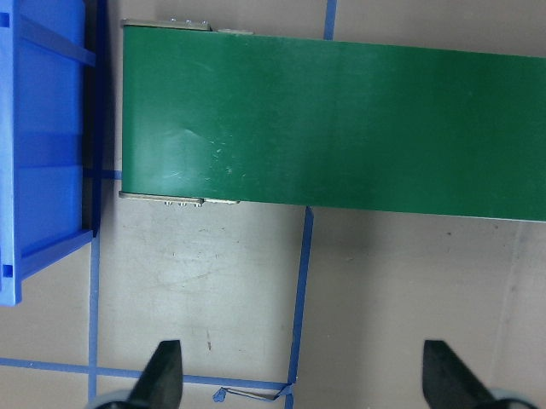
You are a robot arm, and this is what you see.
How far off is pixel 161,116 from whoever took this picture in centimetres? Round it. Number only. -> 37
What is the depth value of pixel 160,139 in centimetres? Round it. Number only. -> 37
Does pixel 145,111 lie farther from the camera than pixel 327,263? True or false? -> False.
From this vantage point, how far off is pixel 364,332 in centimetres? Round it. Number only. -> 47
